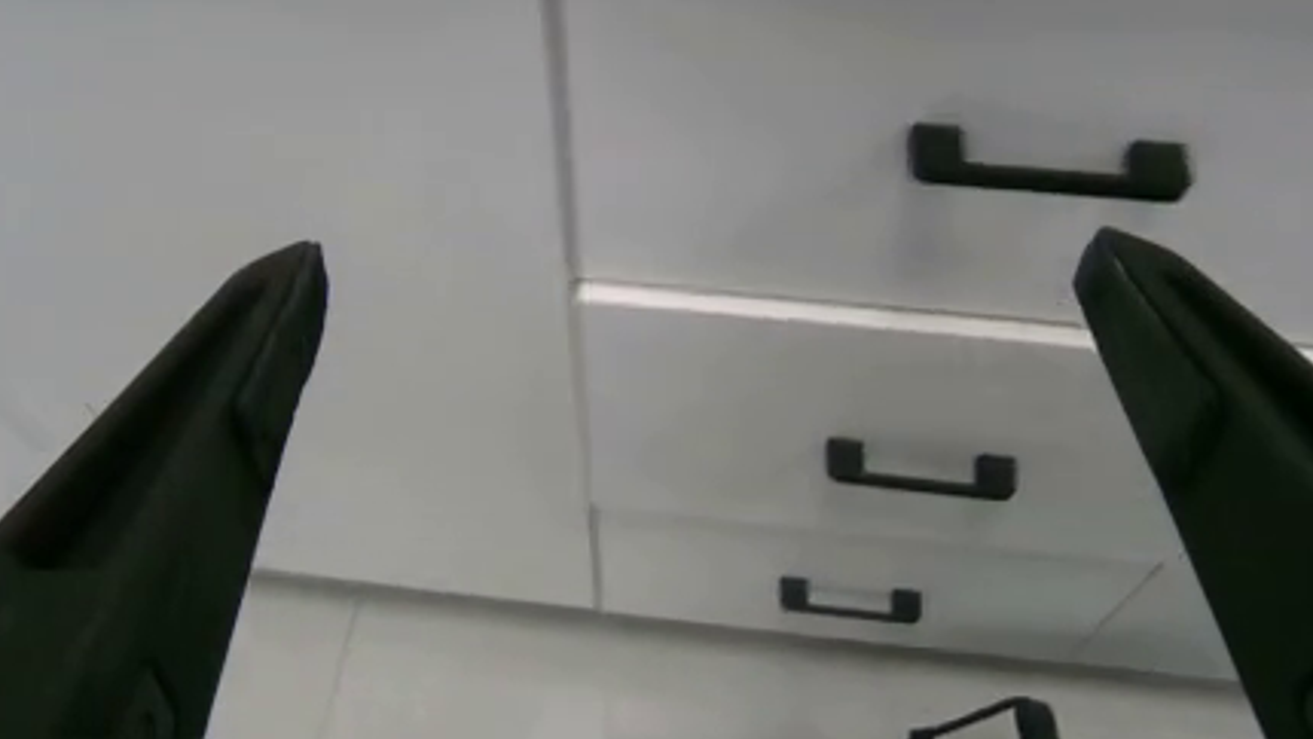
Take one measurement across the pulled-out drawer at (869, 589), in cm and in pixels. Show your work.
Actual span ≈ 35.5 cm
Edges: (602, 563), (1107, 613)
Apparent span = √((1107 - 602)² + (613 - 563)²) = 507 px
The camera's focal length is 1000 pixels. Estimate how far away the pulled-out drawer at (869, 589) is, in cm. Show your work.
Distance from the camera = focal length × actual span / apparent span = 1000 × 35.5 / 507 = 70.0 cm
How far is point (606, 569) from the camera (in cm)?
71.6
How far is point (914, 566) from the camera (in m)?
0.661
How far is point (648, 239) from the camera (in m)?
0.430
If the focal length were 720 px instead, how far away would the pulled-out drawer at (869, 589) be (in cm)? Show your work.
Distance from the camera = focal length × actual span / apparent span = 720 × 35.5 / 507 = 50.4 cm
